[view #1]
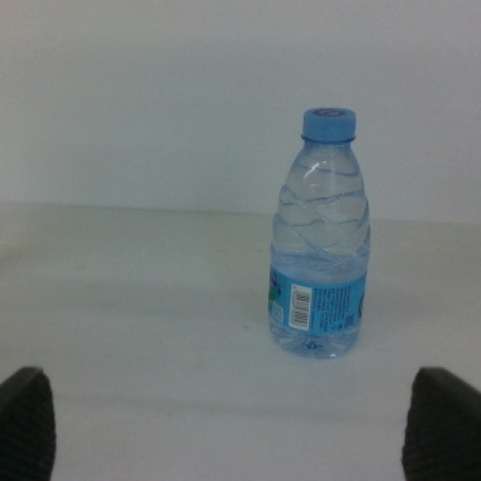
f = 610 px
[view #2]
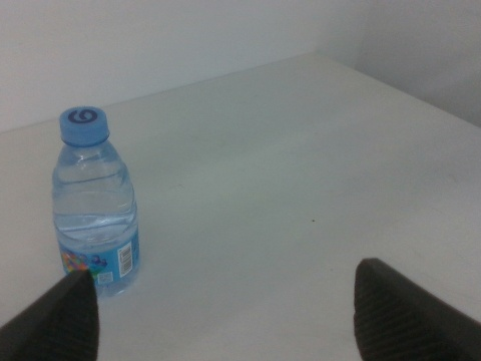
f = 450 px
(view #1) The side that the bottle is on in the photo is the right.
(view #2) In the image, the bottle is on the left.
